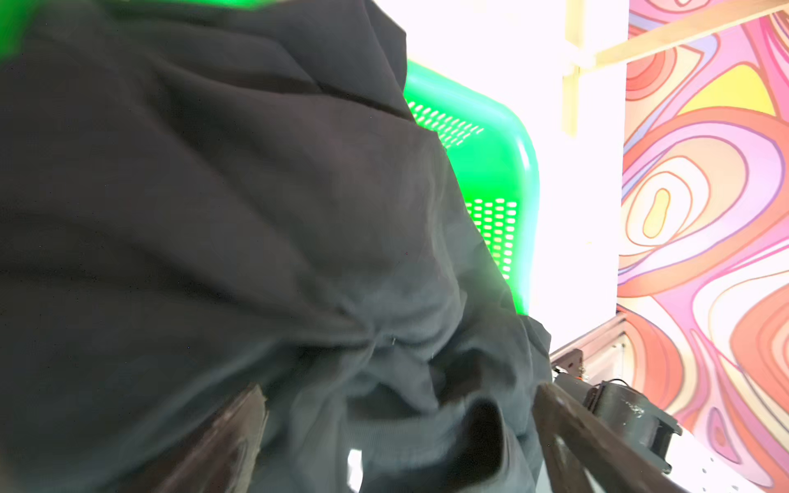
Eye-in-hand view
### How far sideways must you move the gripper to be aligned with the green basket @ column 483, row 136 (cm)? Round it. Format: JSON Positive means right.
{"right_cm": 8}

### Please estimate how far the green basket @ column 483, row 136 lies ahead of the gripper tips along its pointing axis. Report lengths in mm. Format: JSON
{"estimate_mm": 195}

